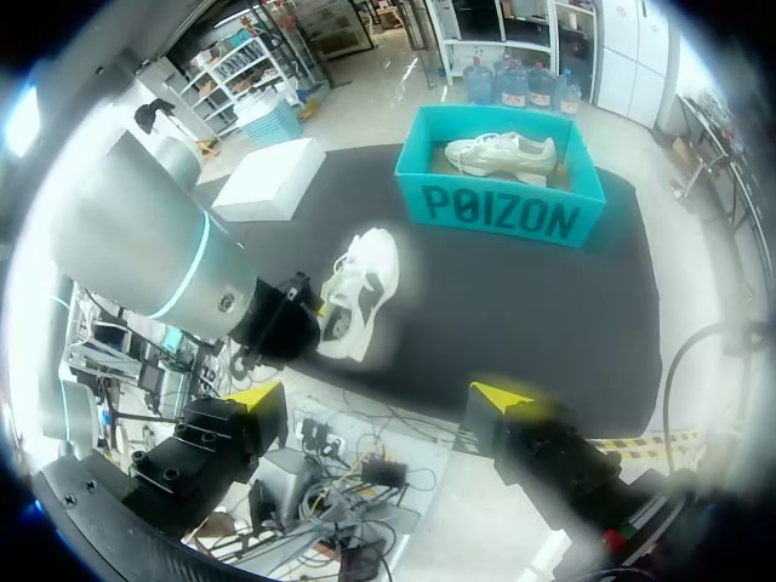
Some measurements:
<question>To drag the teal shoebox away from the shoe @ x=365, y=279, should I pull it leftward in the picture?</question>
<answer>no</answer>
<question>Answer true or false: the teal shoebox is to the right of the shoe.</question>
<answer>true</answer>
